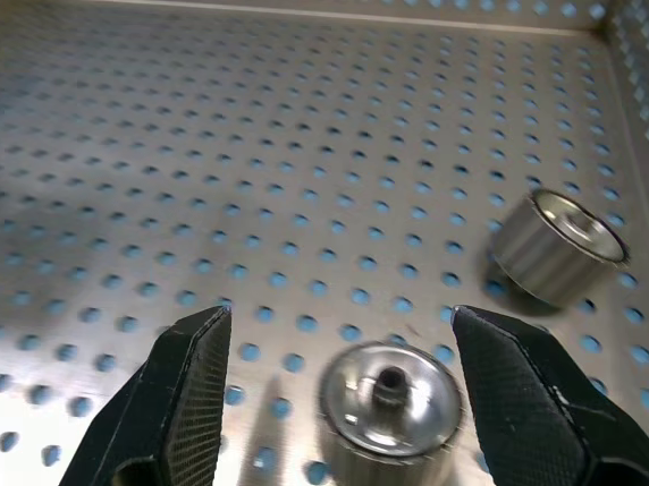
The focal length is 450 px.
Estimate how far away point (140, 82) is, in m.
0.282
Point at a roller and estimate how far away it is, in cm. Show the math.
Position in the image: (390, 417)
Endpoints: (333, 431), (463, 410)
Apparent size = √((463 - 333)² + (431 - 410)²) = 132 px
Real size ≈ 3.6 cm
Depth = focal length · real size / apparent size = 450 · 3.6 / 132 = 12.3 cm
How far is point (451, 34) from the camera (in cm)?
29.2
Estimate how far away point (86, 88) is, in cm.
28.1
